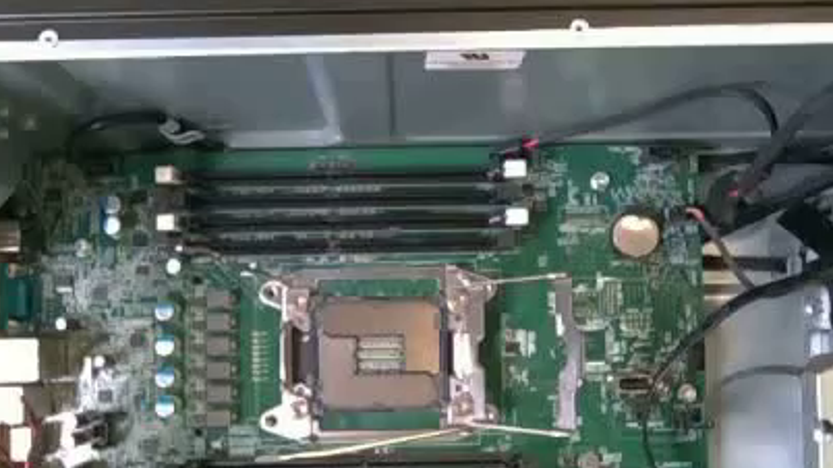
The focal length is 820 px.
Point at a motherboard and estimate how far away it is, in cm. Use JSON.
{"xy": [345, 379], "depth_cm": 35.5}
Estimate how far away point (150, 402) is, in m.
0.36
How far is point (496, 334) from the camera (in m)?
0.36
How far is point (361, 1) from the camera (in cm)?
21.0
